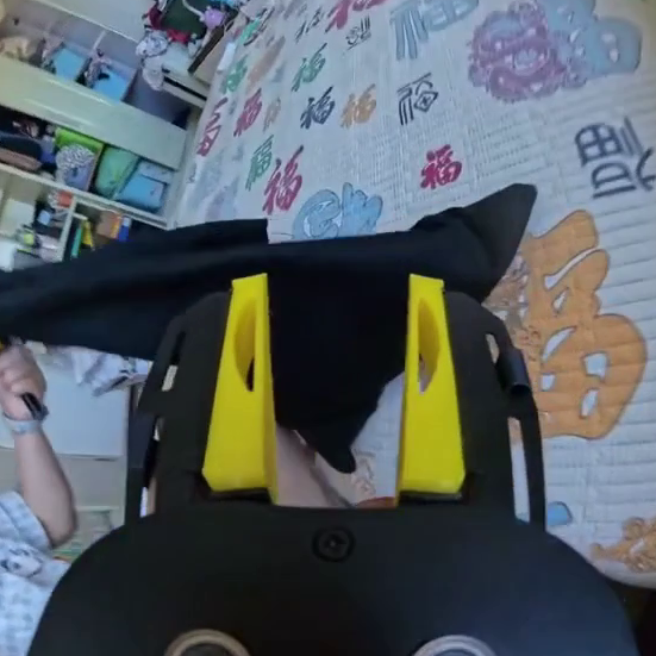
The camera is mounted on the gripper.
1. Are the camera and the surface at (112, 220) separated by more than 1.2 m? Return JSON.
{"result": true}
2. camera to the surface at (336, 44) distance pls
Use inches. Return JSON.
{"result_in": 18.6}
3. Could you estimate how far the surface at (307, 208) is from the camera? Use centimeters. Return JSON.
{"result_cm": 44.3}
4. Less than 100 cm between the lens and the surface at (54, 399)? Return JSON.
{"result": false}
